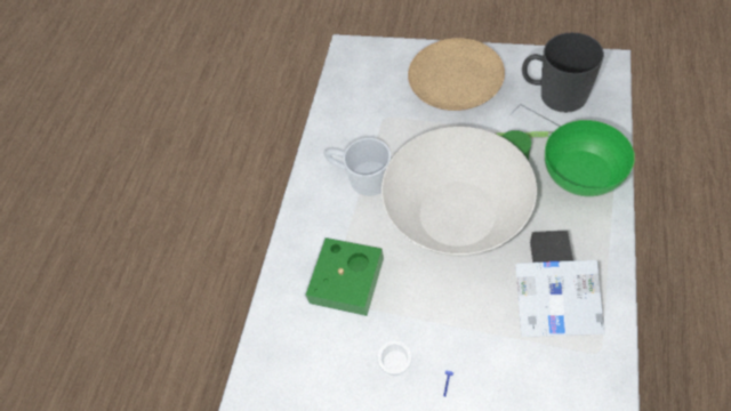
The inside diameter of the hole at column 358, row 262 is 31 mm.
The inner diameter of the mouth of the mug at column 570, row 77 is 87 mm.
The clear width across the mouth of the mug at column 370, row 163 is 69 mm.
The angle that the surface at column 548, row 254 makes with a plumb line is 90 deg.
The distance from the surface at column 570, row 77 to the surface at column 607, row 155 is 136 mm.
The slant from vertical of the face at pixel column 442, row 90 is 90 deg.
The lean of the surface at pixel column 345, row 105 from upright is 90 deg.
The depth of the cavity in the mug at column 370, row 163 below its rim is 56 mm.
